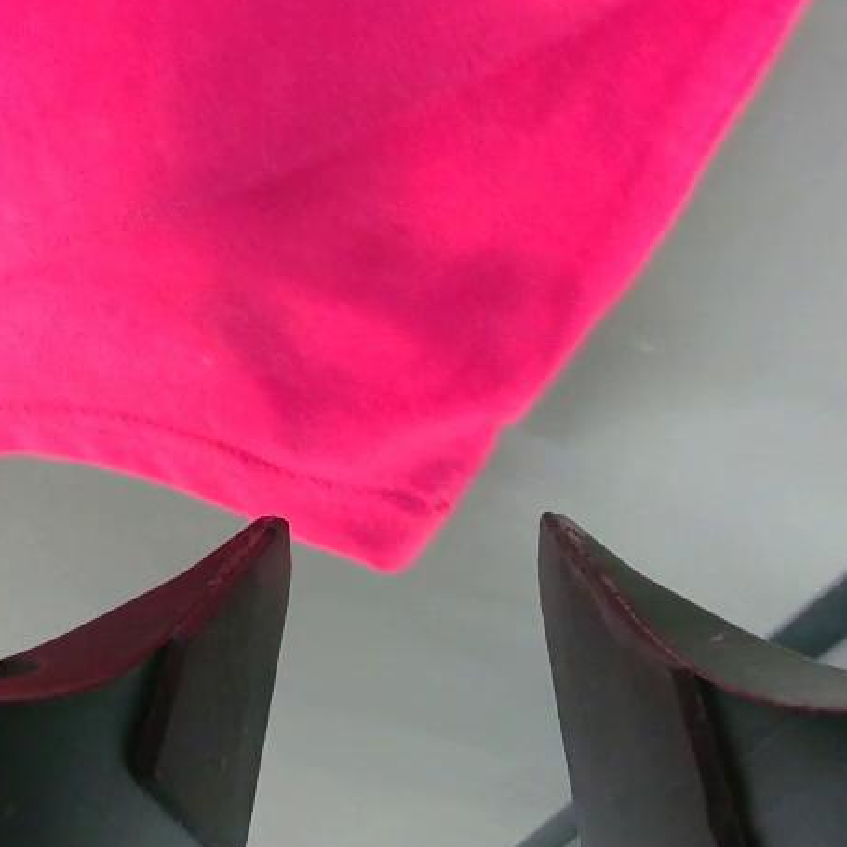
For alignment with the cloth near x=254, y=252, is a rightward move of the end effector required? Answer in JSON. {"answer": false}
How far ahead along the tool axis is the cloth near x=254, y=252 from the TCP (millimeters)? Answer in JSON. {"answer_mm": 35}
